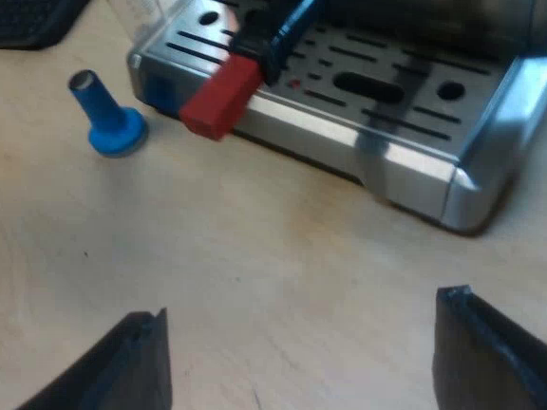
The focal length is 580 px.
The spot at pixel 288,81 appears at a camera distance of 44.6 centimeters.
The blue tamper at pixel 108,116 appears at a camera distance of 49.7 centimeters.
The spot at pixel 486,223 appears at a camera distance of 40.7 centimeters.
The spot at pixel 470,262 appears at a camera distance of 39.3 centimeters.
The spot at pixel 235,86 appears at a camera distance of 30.5 centimeters.
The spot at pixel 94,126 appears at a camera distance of 51.0 centimeters.
